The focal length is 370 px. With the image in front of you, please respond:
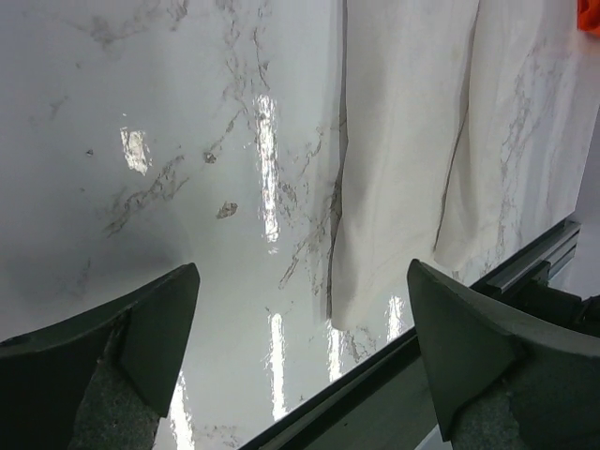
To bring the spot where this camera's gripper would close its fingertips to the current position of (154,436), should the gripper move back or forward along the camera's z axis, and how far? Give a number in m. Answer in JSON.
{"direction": "back", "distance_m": 0.041}

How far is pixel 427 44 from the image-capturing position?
0.774 feet

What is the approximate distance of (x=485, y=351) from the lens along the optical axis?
85 millimetres

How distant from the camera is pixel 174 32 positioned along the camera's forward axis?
5.20 inches

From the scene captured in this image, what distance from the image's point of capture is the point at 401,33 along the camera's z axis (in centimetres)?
21.0

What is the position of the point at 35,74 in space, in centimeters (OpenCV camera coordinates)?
(-8.1, -4.5, 10.8)

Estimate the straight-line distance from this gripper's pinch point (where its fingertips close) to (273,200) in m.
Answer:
0.047

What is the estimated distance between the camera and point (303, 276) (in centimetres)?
20.8

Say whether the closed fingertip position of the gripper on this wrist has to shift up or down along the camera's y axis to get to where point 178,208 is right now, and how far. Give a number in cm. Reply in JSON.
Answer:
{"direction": "up", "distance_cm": 2.6}

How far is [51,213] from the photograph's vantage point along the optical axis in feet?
0.391

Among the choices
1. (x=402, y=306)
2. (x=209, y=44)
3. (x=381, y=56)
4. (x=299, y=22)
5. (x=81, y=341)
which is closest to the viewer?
(x=81, y=341)

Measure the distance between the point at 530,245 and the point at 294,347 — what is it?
1.442ft

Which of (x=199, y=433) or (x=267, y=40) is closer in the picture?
(x=267, y=40)

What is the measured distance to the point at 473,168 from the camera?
31.6cm

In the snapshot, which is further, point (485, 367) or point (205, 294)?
point (205, 294)

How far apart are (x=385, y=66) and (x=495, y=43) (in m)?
0.160

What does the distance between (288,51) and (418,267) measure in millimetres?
112

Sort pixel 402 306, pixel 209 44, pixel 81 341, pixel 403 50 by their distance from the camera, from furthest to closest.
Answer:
pixel 402 306, pixel 403 50, pixel 209 44, pixel 81 341

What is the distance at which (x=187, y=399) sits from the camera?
17.4 cm

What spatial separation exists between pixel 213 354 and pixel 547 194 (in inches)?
20.01

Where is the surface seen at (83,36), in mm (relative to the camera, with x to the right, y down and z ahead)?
(-70, -60, 114)

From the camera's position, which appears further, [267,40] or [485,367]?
[267,40]

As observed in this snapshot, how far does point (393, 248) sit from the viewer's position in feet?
0.859

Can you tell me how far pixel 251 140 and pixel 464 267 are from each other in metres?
0.278

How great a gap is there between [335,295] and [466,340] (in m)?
0.129

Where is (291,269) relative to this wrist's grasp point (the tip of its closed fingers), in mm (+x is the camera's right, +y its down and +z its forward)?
(-6, 5, 51)

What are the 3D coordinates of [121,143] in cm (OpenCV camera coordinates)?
(-6.5, -2.9, 12.9)
